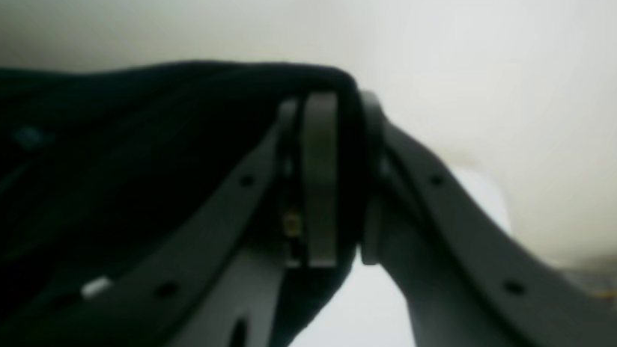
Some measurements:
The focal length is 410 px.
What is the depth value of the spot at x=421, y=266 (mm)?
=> roughly 76mm
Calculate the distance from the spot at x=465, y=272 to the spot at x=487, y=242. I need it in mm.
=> roughly 9mm
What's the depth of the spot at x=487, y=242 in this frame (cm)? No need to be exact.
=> roughly 7cm
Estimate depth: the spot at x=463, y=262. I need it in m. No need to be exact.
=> roughly 0.06m
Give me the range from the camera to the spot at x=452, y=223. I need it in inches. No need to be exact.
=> roughly 3in
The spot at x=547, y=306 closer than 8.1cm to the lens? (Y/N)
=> Y
